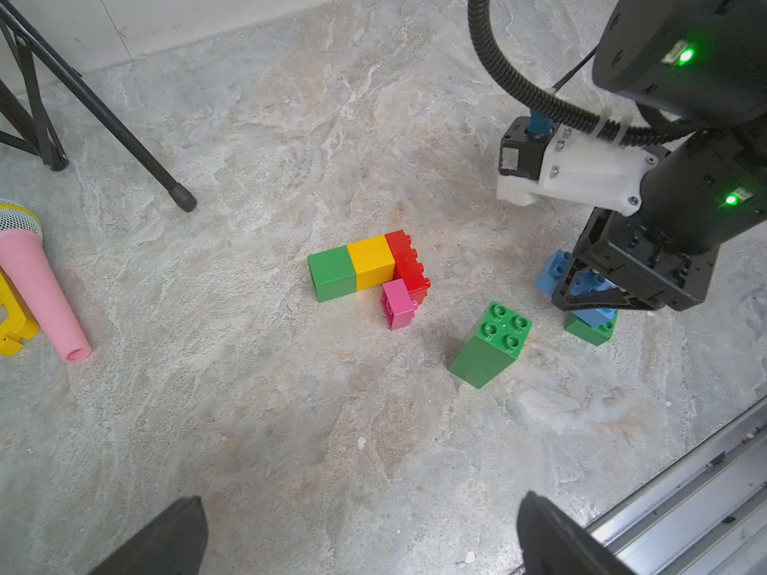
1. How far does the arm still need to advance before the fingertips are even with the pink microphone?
Around 22 cm
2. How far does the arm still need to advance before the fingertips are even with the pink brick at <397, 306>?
Around 20 cm
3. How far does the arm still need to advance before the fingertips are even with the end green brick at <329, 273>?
Around 22 cm
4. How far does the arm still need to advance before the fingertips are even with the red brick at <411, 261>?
Around 23 cm
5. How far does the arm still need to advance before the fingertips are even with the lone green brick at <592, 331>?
Around 19 cm
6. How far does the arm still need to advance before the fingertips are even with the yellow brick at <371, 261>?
Around 23 cm
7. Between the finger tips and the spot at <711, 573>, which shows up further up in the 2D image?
The finger tips
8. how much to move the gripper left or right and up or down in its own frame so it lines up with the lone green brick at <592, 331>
20 cm to the right, 5 cm down
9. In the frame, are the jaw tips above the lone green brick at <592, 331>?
No
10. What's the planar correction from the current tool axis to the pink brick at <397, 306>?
3 cm to the right, 4 cm down
